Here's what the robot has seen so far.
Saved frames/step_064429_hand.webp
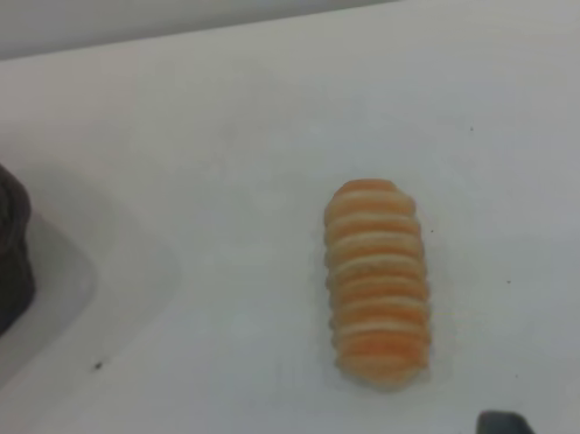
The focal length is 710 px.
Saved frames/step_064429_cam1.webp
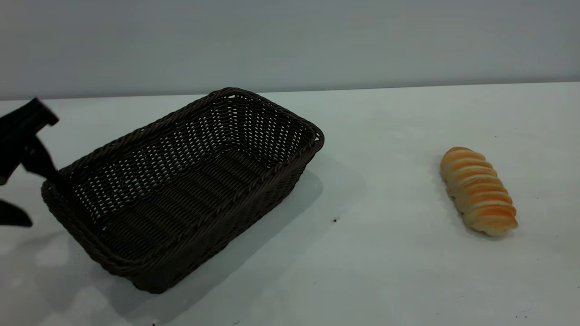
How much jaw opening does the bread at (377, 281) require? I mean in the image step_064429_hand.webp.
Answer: 6.3 centimetres
